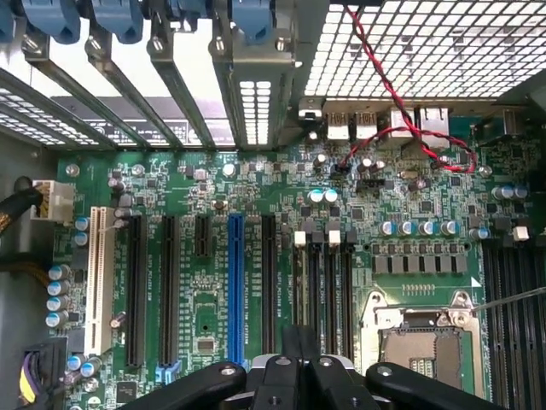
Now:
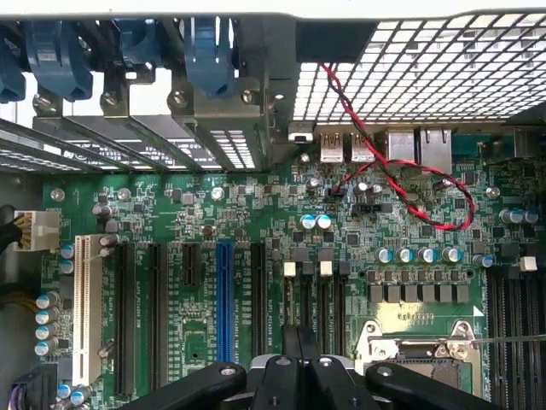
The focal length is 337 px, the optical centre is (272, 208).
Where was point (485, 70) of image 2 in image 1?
[483, 36]
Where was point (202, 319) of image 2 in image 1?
[213, 291]
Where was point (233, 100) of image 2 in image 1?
[268, 47]
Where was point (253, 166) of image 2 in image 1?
[266, 141]
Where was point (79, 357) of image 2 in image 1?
[92, 327]
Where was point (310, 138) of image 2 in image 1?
[319, 115]
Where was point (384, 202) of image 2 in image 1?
[386, 179]
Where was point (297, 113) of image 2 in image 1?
[309, 86]
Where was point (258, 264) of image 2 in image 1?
[269, 235]
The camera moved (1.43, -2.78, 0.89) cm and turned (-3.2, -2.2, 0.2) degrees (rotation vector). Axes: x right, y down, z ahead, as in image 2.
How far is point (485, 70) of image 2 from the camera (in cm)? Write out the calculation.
Match in image 1: (483, 36)
Lens distortion: small
With the camera's turn undone = (483, 36) rotated by (3.2, 2.2, -0.2) degrees = (508, 6)
Shift in y = 6 - 70 = -64 px
Pixels from centre = 6 - 208 = -202 px
Depth = (focal length * move down - pixels from centre * move ahead) / shift = (337 * (-2.78) - (-202) * 0.89) / (-64) = (-936.86 - (-179.78)) / (-64) = -757.08 / (-64) = 11.8 cm
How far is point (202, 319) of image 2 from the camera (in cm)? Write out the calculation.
Match in image 1: (213, 291)
Lens distortion: small
With the camera's turn undone = (213, 291) rotated by (3.2, 2.2, -0.2) degrees = (227, 271)
Shift in y = 271 - 319 = -48 px
Pixels from centre = 271 - 208 = 63 px
Depth = (focal length * move down - pixels from centre * move ahead) / shift = (337 * (-2.78) - 63 * 0.89) / (-48) = (-936.86 - 56.07) / (-48) = -992.93 / (-48) = 20.7 cm
